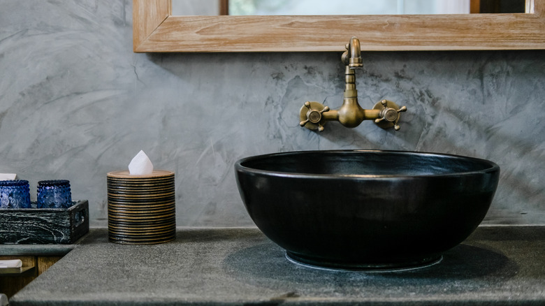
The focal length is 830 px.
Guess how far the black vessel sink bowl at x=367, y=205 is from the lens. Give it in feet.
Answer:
Approximately 4.1ft.
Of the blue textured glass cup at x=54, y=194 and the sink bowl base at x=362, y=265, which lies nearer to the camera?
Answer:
The sink bowl base.
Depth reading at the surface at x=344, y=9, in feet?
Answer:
Approximately 5.5ft.
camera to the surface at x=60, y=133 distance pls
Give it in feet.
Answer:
Approximately 5.6ft.
